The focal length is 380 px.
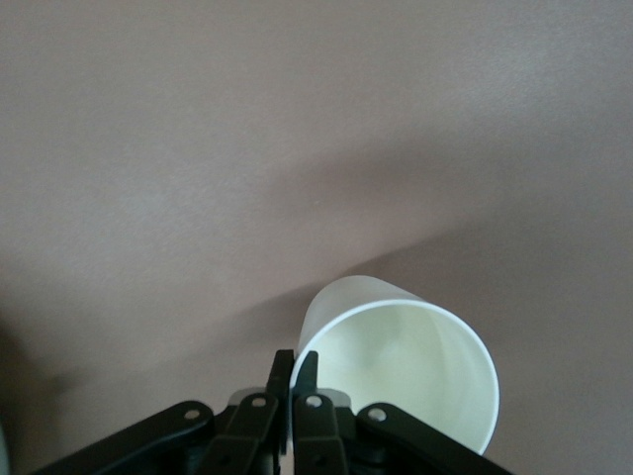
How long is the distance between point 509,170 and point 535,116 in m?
0.035

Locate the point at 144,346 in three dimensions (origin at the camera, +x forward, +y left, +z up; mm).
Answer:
(243, 111, -67)

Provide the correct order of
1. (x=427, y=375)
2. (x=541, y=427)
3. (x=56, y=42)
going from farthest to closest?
(x=541, y=427) → (x=56, y=42) → (x=427, y=375)

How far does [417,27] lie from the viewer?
21.9 cm

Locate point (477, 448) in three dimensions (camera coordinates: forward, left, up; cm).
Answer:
(14.0, -5.8, -7.6)

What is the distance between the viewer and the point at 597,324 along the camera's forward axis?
0.804 ft

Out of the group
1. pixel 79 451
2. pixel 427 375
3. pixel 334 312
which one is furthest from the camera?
pixel 427 375

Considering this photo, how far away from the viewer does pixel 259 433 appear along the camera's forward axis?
0.100 meters

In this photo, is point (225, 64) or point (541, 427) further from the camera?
point (541, 427)

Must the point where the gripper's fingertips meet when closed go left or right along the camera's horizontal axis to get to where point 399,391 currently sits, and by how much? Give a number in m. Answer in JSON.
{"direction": "right", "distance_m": 0.050}

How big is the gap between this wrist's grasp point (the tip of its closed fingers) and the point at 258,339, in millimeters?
84

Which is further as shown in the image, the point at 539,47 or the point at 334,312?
the point at 539,47

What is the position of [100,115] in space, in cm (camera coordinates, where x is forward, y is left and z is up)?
(22.3, 12.9, 7.4)

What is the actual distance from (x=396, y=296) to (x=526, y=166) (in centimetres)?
14.8

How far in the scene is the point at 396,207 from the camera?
23.3 centimetres

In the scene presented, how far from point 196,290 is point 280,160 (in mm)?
96

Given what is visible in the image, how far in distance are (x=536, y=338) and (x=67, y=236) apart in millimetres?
302

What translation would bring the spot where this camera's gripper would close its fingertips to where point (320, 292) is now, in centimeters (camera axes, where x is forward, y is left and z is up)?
(6.4, -1.1, 3.2)

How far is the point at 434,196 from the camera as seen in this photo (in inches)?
9.16

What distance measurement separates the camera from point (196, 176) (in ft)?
0.752

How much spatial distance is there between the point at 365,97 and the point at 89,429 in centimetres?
27.6

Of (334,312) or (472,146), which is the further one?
(472,146)

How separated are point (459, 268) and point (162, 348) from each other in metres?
0.194

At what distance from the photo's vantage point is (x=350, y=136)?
0.745ft

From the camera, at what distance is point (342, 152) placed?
0.228 metres

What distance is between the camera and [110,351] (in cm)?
24.3

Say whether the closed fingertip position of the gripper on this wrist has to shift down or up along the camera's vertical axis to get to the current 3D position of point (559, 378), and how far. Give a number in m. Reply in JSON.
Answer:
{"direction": "down", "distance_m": 0.028}
